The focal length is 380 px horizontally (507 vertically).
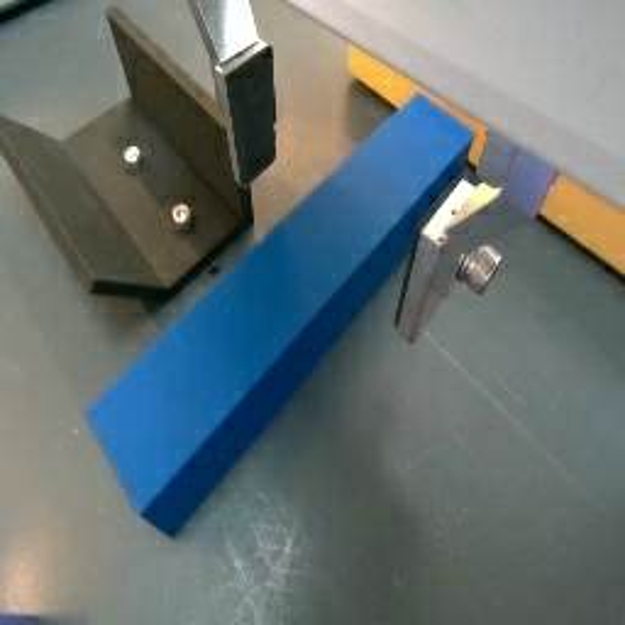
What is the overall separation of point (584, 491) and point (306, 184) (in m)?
0.179

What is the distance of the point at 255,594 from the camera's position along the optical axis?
5.60 inches

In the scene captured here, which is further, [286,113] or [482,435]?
[286,113]

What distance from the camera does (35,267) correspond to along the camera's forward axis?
0.205 meters

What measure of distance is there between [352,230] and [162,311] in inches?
3.96

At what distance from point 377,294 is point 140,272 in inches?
4.67

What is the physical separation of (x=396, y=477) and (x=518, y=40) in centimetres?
13.4

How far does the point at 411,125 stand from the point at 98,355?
0.179 metres

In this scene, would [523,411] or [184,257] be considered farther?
[184,257]

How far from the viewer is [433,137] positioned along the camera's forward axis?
19.3cm

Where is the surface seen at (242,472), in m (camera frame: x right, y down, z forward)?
(-0.027, 0.051, 0.161)

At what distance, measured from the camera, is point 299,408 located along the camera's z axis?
0.172 metres

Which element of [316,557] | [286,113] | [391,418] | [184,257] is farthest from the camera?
[286,113]

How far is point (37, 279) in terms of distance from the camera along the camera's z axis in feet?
0.660

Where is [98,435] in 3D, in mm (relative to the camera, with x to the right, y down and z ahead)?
(-71, 32, 130)

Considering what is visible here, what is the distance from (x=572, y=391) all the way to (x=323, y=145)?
0.561 ft

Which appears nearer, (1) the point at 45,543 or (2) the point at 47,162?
(1) the point at 45,543

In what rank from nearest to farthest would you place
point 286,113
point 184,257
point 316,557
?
point 316,557 → point 184,257 → point 286,113

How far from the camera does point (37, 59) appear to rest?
28.4 cm

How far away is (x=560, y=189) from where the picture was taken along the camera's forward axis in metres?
0.201

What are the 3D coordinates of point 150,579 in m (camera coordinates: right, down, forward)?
(-0.059, 0.077, 0.144)

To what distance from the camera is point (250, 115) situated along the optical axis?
151 millimetres

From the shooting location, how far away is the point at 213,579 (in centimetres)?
14.4
